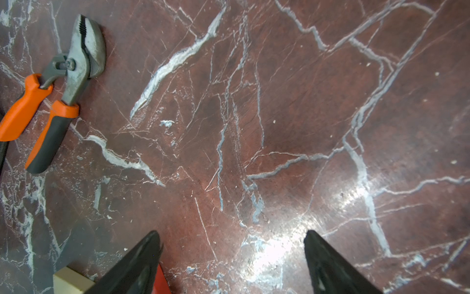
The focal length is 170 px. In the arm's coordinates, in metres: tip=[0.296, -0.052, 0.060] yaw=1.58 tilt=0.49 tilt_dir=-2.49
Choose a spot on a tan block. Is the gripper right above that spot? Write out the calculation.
Tan block: at (71, 281)
Going straight down, the gripper lands at: (249, 202)
Error right in the picture ≈ -0.234 m
Error up in the picture ≈ -0.128 m
Picture right, in the arm's axes = (cos(yaw), sin(yaw)) = (cos(1.58), sin(1.58)) = (-0.009, 1.000)
Picture up, in the arm's axes = (-sin(yaw), cos(yaw)) = (-1.000, -0.009)
Move = error right × picture right + error up × picture up = -0.234 × (-0.009, 1.000) + (-0.128) × (-1.000, -0.009) = (0.130, -0.233) m
Goal = tip + move = (0.296, -0.052) + (0.130, -0.233) = (0.426, -0.285) m
Length of the move = √(0.130² + (-0.233)²) = 0.267 m
Lined up (within 0.02 m)? 0.267 ≥ 0.02, so no
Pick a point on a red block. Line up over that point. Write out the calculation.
Red block: at (159, 281)
Going straight down, the gripper lands at: (249, 202)
Error right in the picture ≈ -0.096 m
Error up in the picture ≈ -0.093 m
Picture right, in the arm's axes = (cos(yaw), sin(yaw)) = (cos(1.58), sin(1.58)) = (-0.009, 1.000)
Picture up, in the arm's axes = (-sin(yaw), cos(yaw)) = (-1.000, -0.009)
Move = error right × picture right + error up × picture up = -0.096 × (-0.009, 1.000) + (-0.093) × (-1.000, -0.009) = (0.094, -0.095) m
Goal = tip + move = (0.296, -0.052) + (0.094, -0.095) = (0.390, -0.147) m
Length of the move = √(0.094² + (-0.095)²) = 0.134 m
Already lined up (within 0.02 m)? 0.134 ≥ 0.02, so no
